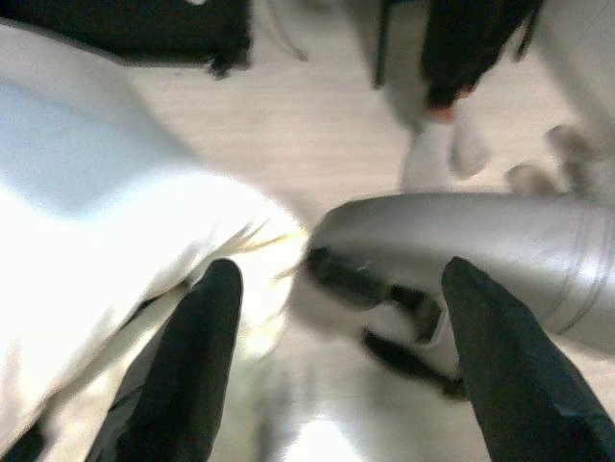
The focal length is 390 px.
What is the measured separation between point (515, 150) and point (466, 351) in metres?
0.961

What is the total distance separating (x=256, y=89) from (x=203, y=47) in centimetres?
15.5

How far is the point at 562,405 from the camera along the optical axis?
62mm

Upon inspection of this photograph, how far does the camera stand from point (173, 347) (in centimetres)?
7.1

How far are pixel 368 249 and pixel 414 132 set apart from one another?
2.289ft

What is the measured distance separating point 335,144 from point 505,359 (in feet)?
2.715

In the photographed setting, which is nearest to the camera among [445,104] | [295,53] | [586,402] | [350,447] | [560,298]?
[586,402]

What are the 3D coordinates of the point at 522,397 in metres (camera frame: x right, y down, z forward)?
(0.037, 0.029, 0.070)

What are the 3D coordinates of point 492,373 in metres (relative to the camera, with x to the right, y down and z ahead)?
(0.036, 0.029, 0.079)

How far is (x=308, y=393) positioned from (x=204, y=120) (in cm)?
61.5

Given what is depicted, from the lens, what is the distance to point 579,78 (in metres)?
0.893

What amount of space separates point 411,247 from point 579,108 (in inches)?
34.91

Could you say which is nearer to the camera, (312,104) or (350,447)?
(350,447)

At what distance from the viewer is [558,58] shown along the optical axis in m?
0.940

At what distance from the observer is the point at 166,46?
829 mm

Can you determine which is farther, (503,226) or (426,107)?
(426,107)

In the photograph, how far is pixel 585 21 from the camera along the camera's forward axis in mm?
870

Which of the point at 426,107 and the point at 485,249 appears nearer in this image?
the point at 485,249

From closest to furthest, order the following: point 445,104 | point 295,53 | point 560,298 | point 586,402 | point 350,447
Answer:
point 586,402 → point 560,298 → point 350,447 → point 445,104 → point 295,53

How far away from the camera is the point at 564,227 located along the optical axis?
224 mm

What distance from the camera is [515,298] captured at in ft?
0.279

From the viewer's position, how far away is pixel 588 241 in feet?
0.711

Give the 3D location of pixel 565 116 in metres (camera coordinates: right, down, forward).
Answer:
(0.610, -0.274, 0.940)
